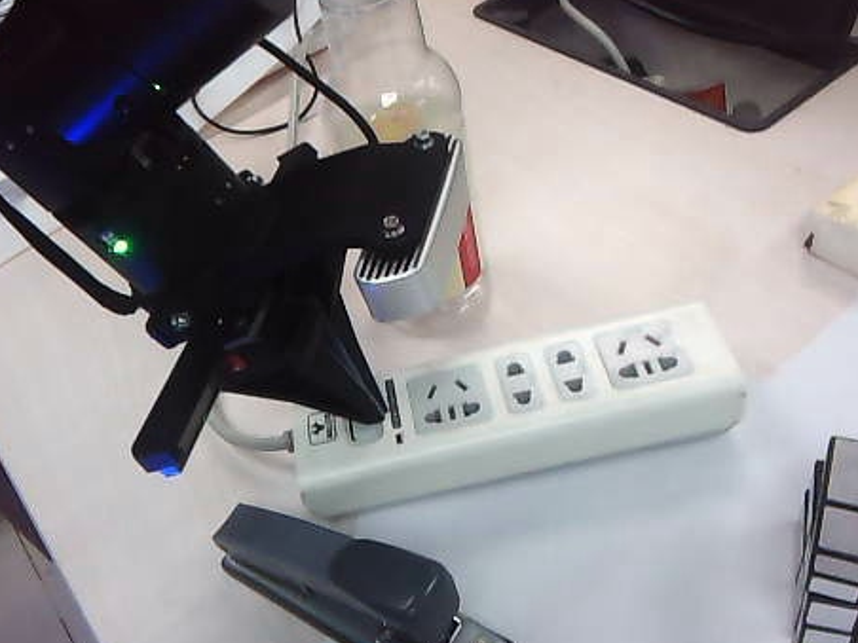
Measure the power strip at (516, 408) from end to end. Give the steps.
Real size ≈ 19.4 cm
Endpoints: (296, 457), (736, 360)
Size in the image = √((736 − 296)² + (457 − 360)²) = 451 px
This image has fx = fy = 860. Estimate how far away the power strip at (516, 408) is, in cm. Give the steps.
Distance from the camera = focal length × real size / size in the image = 860 × 19.4 / 451 = 37.0 cm
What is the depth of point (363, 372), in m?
0.361
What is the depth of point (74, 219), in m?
0.292
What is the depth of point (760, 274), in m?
0.444
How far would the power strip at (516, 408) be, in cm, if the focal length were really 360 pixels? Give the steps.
Distance from the camera = focal length × real size / size in the image = 360 × 19.4 / 451 = 15.5 cm
